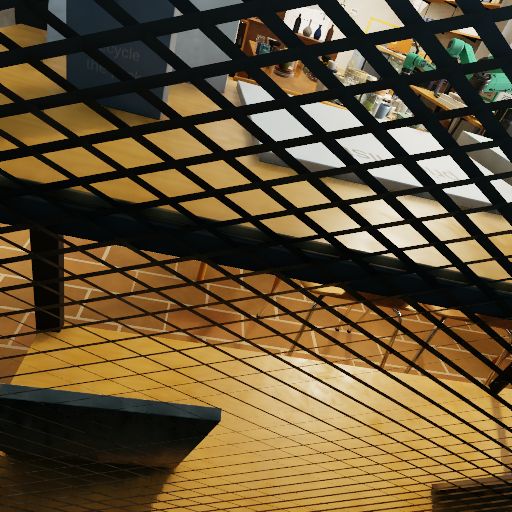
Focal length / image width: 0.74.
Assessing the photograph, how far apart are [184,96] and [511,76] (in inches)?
9.69

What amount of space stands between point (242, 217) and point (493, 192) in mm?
112

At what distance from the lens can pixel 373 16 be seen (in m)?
7.600

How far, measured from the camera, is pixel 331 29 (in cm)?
369.3

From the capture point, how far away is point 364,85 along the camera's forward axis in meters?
0.138

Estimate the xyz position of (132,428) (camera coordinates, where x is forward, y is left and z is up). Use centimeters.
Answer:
(29.8, 9.6, -13.4)

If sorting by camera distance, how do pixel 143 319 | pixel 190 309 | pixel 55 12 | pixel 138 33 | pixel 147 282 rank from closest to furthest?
1. pixel 138 33
2. pixel 190 309
3. pixel 55 12
4. pixel 143 319
5. pixel 147 282

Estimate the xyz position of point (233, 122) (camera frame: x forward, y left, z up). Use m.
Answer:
(0.300, 0.018, 0.105)

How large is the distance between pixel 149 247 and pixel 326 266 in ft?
0.282

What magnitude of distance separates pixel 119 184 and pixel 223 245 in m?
0.055

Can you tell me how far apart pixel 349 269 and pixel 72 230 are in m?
0.132

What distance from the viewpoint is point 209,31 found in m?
0.127

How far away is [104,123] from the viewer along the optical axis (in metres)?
0.228

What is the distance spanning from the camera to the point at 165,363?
24.34 inches

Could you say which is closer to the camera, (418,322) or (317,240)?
(317,240)

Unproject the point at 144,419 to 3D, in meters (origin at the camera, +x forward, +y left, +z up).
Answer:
(0.258, 0.075, -0.110)

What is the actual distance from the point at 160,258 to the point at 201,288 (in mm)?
1598

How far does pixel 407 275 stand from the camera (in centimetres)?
19.7

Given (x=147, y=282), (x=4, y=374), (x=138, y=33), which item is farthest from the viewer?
(x=147, y=282)

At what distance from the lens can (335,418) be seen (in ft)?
2.047

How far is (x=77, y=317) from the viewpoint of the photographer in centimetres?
135.0

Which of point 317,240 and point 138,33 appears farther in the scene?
point 317,240

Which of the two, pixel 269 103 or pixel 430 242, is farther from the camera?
pixel 430 242
